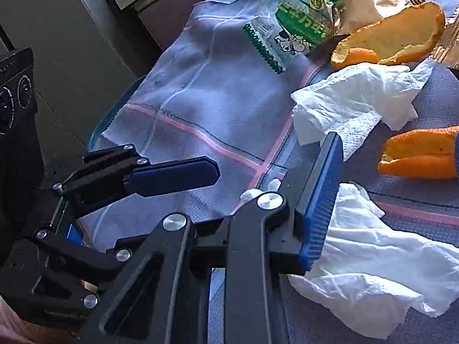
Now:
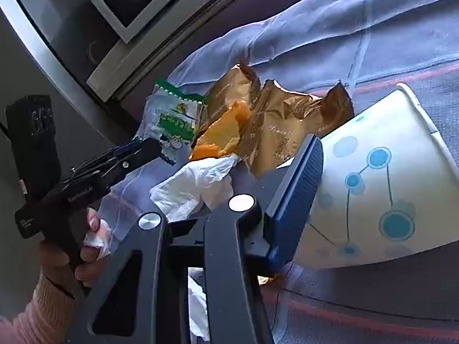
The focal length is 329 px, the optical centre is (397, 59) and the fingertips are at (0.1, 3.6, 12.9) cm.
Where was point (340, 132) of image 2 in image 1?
out of view
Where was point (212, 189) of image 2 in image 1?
[401, 100]
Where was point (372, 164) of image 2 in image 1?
out of view
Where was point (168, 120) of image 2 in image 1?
[289, 15]
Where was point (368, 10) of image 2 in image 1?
out of view
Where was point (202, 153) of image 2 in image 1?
[359, 57]
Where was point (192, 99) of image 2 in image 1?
out of view
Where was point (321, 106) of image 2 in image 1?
out of view
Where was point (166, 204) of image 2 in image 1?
[326, 116]
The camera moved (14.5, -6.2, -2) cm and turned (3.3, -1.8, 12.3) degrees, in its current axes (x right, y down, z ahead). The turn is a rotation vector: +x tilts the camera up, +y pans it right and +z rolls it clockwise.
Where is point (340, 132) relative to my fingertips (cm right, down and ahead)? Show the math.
Match in image 1: out of view, so can't triangulate
Depth by eye ~ 13.6 cm
Right of the camera = (x - centre x) * depth / focal length = (340 - 397) * 13.6 / 329 = -2.4 cm
Down from the camera = (y - centre y) * depth / focal length = (132 - 59) * 13.6 / 329 = 3.0 cm
From the fingertips = (right, down, depth) - fingertips = (-2.4, 3.0, 13.6) - (0.1, 3.6, 12.9) = (-2.5, -0.6, 0.7) cm
Between the fingers? maybe
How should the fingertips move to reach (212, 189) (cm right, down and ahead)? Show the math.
Match in image 1: (401, 100)
Lens distortion: too large to triangulate
Depth by eye ~ 19.4 cm
Right of the camera ~ -13.2 cm
Down from the camera ~ 9.3 cm
From the fingertips = (right, down, depth) - fingertips = (-13.2, 9.3, 19.4) - (0.1, 3.6, 12.9) = (-13.3, 5.7, 6.5) cm
Between the fingers? no
